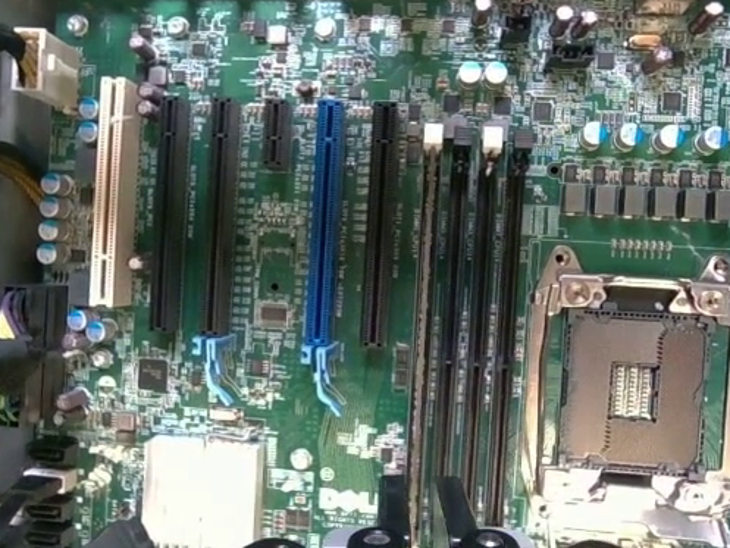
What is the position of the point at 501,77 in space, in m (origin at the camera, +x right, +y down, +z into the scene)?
(0.049, -0.071, 0.207)

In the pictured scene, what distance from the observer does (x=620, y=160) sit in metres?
0.211

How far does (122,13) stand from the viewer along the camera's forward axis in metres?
0.231

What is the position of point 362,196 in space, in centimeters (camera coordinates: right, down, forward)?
(-0.1, -3.0, 22.1)

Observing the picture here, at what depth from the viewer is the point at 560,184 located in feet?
0.699

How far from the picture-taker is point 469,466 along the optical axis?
215mm

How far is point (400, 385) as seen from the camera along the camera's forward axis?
0.220 metres

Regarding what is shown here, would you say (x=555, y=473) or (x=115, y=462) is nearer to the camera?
(x=555, y=473)

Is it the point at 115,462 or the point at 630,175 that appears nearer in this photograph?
the point at 630,175

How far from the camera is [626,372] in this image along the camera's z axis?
8.30 inches

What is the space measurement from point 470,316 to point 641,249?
6.7cm

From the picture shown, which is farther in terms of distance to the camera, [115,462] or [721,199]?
[115,462]

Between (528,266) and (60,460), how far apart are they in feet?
0.646

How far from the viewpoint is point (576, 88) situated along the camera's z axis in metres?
0.212

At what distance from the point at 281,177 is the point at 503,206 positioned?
3.37 inches

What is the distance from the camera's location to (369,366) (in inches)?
8.72

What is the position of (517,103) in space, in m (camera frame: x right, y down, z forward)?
(0.057, -0.064, 0.215)

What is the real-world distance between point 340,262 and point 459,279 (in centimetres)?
4.6

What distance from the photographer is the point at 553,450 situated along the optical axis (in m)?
0.212

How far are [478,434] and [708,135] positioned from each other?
5.31 inches

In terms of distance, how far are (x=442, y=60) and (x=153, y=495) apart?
19.8cm
